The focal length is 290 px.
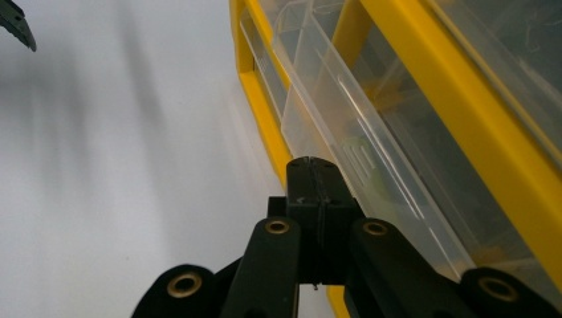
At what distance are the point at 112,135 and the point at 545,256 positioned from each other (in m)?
0.32

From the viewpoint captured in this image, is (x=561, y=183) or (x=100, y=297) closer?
(x=561, y=183)

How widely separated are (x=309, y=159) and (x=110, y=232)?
20.8cm

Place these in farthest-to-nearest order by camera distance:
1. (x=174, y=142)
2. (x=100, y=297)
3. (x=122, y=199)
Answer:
(x=174, y=142)
(x=122, y=199)
(x=100, y=297)

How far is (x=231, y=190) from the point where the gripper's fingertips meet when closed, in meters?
0.18

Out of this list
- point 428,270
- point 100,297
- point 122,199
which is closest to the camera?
point 428,270

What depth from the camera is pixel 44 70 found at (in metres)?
0.31

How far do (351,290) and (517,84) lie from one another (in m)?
0.07

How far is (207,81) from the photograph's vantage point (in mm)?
328

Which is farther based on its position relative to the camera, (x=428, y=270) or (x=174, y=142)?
(x=174, y=142)

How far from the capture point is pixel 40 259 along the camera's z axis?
0.778ft

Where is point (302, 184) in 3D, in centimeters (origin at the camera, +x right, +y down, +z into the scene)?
(0.7, 0.9, 9.7)

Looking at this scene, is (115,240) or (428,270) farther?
(115,240)

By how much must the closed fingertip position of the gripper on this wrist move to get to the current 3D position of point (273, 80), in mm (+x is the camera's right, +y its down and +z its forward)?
(-14, -64, 98)

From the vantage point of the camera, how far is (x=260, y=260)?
0.210 feet

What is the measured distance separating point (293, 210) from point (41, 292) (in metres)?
0.26

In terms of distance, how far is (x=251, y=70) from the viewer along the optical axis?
0.31m

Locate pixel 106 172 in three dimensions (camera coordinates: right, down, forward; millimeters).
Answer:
(-166, 13, 273)

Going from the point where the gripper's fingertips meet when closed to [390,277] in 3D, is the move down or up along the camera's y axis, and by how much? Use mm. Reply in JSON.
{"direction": "down", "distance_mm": 18}

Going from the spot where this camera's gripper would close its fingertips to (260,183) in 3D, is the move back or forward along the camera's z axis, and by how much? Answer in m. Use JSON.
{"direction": "forward", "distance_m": 0.172}

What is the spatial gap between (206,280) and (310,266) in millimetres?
34

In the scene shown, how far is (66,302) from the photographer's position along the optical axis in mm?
227

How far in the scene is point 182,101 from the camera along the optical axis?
31.4 centimetres

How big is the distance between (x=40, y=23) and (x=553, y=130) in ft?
1.52

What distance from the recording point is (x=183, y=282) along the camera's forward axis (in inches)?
2.38

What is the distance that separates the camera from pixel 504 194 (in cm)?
7.1

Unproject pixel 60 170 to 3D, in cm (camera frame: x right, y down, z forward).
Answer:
(-20.7, 1.1, 26.9)
